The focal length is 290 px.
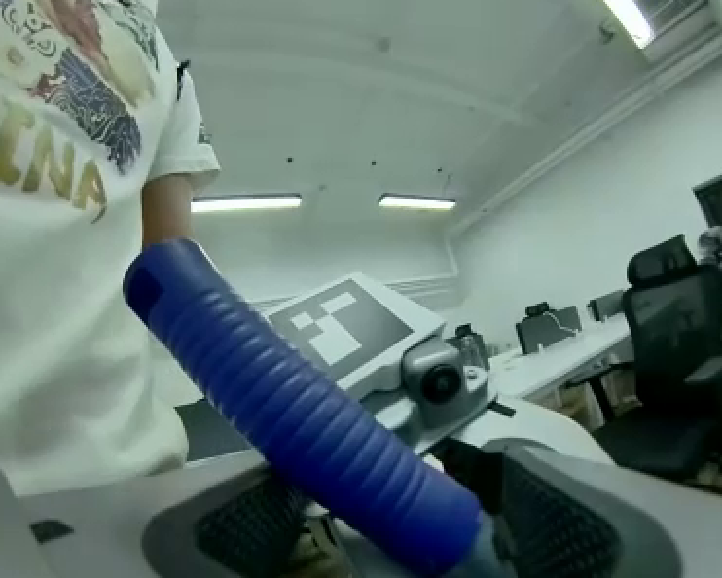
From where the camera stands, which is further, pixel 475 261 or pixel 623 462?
pixel 475 261

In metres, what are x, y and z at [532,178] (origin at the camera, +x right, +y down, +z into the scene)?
(2.376, -1.614, 3.604)

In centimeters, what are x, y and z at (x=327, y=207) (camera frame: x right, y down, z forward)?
(-51.9, -125.4, 446.6)

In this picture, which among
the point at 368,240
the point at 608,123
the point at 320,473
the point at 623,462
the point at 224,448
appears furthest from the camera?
the point at 368,240

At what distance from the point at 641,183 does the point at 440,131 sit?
99.69 inches

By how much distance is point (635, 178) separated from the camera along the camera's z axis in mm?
2465

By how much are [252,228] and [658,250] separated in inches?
169.82

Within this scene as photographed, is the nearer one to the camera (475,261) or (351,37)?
(351,37)

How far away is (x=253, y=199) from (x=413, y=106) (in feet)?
6.594

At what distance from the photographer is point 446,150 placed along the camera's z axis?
3.761m

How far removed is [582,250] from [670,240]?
112.02 inches

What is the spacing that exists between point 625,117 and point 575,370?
3477 mm

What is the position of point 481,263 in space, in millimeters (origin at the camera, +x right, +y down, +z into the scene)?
(2085, -458, 4815)

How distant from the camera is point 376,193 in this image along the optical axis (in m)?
4.466

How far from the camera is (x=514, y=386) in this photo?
1164 mm

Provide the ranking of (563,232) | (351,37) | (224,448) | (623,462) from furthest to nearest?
(563,232) → (351,37) → (224,448) → (623,462)

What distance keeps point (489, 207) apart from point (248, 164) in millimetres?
3588

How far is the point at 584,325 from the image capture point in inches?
94.24

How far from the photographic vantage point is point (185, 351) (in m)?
0.070

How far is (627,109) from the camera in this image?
2212 mm

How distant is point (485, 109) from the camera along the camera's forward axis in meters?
3.029

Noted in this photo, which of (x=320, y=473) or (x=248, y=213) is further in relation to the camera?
(x=248, y=213)

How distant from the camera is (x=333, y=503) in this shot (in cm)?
6.1
